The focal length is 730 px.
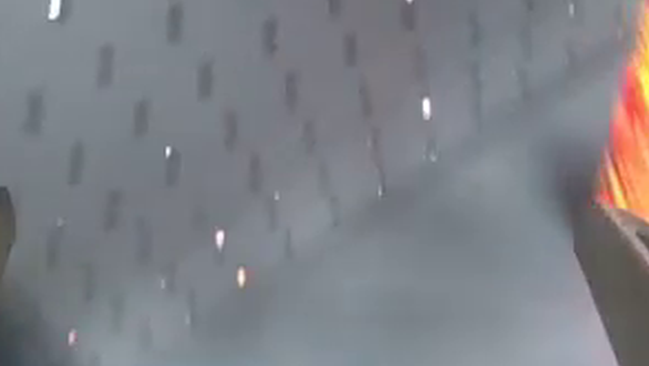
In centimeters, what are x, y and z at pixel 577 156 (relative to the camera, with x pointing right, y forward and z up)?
(10.5, 32.4, 1.0)

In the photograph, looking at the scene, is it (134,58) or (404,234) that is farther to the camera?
(404,234)

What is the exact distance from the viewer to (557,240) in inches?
11.92

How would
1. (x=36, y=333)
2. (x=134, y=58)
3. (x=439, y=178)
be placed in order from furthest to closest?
(x=439, y=178), (x=36, y=333), (x=134, y=58)

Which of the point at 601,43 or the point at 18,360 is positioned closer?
the point at 18,360

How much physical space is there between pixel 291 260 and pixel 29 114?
14.2cm

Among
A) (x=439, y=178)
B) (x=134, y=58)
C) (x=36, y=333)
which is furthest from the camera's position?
(x=439, y=178)

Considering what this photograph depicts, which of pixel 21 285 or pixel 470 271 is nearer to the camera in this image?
pixel 21 285

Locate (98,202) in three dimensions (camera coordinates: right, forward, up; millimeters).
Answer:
(-77, 242, -7)

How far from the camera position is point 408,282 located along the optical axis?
0.991ft

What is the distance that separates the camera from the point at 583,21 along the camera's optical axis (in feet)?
1.06

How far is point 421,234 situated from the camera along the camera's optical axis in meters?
0.31

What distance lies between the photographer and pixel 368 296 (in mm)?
302

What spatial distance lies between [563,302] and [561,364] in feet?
0.08

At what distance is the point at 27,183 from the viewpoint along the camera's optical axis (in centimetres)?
22.1

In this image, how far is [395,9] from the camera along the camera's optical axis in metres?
0.26

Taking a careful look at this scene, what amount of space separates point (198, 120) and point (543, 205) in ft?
0.50

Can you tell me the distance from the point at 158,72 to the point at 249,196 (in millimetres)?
72

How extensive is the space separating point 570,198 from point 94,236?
193 mm

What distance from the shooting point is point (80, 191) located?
0.23 m

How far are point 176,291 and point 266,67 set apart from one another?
0.10m

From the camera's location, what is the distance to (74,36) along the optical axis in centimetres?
20.0

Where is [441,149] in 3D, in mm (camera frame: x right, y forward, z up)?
(50, 327, 13)
